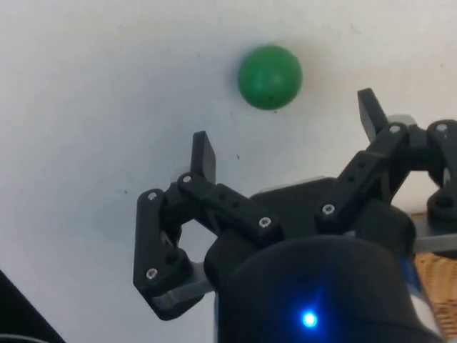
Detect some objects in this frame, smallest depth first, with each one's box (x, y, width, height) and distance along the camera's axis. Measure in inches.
green ball: [238, 46, 64, 64]; 10.9 in
wicker basket: [415, 254, 42, 85]; 17.8 in

